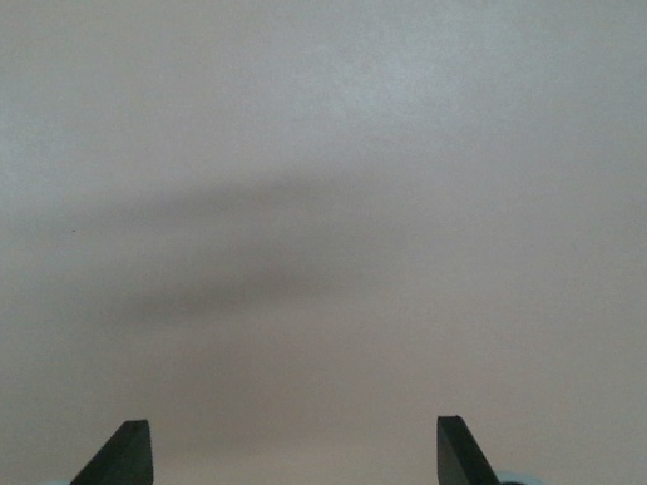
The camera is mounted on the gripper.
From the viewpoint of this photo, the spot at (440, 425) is 0.14 m away.
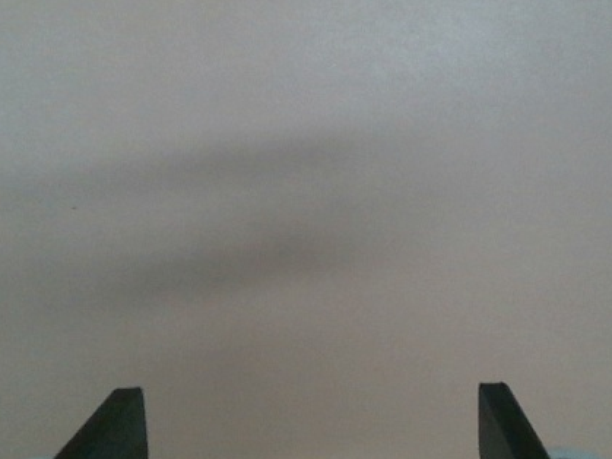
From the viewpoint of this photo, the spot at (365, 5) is 0.50 m away.
